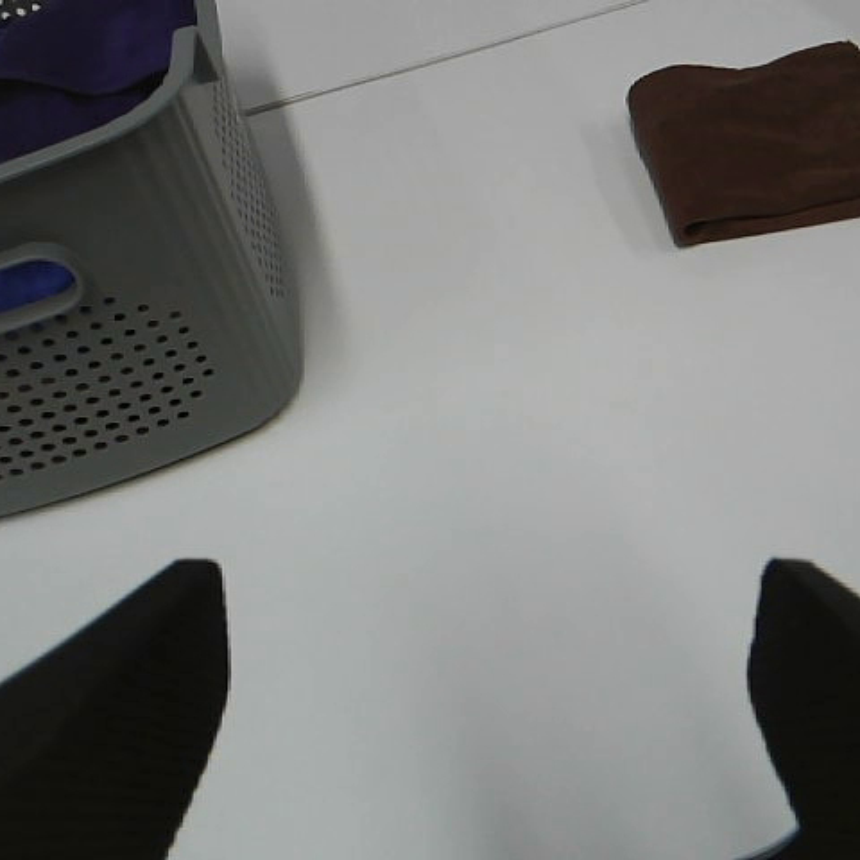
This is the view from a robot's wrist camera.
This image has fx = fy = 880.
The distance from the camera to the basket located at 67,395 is 0.404 meters.
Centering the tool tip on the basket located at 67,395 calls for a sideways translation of 0.188 meters to the left.
